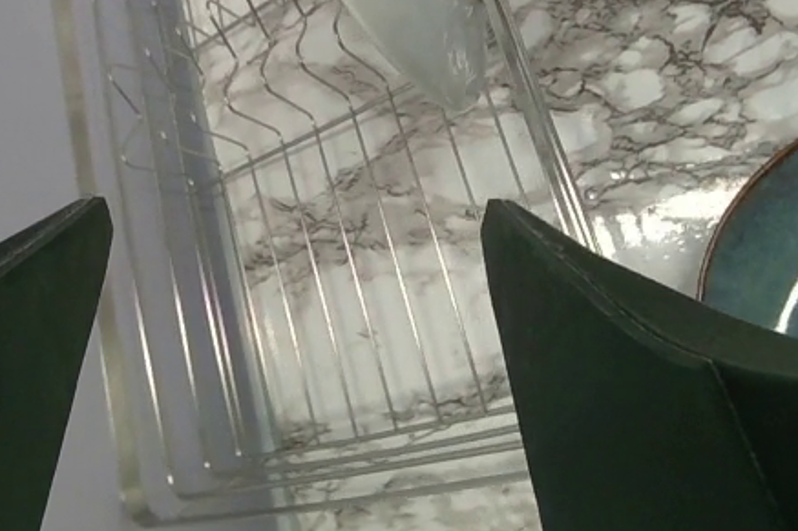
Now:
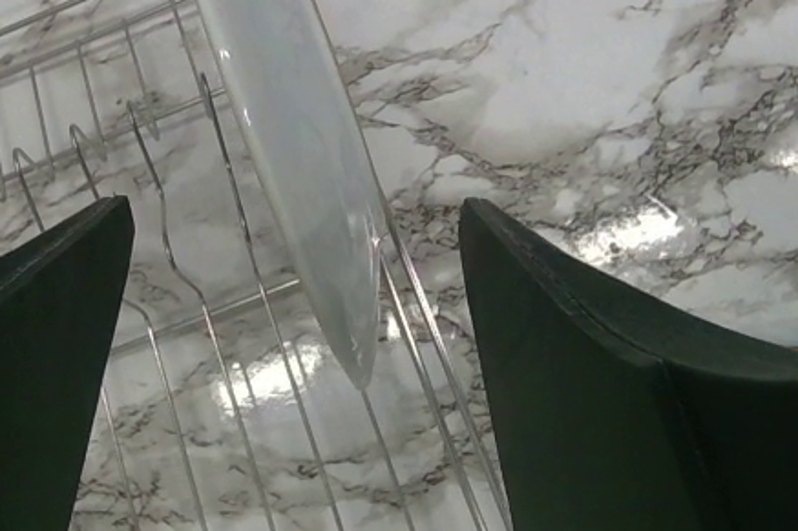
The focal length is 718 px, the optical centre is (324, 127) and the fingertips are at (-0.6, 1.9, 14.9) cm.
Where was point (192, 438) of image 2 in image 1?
[388, 190]
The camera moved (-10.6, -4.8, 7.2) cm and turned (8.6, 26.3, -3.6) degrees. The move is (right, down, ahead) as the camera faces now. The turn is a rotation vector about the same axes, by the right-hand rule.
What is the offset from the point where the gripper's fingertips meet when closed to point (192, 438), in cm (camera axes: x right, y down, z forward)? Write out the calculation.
Same point in image 1: (388, 190)
Lens distortion: small
With the camera's turn undone = (388, 190) rotated by (-8.6, -26.3, 3.6) degrees = (34, 304)
Shift in x = 34 − 192 = -158 px
Pixels from centre = 34 − 324 = -290 px
Depth = (focal length × move right − pixels from centre × move ahead) ÷ shift = (718 × (-10.6) − (-290) × 7.2) ÷ (-158) = (-7610.8 − (-2088)) ÷ (-158) = -5522.8 ÷ (-158) = 35.0 cm
Right of the camera ≈ -6.5 cm
Down from the camera ≈ 15.3 cm
From the fingertips = (right, down, depth) − fingertips = (-6.5, 15.3, 35.0) − (-0.6, 1.9, 14.9) = (-5.9, 13.4, 20.1) cm
Between the fingers? no
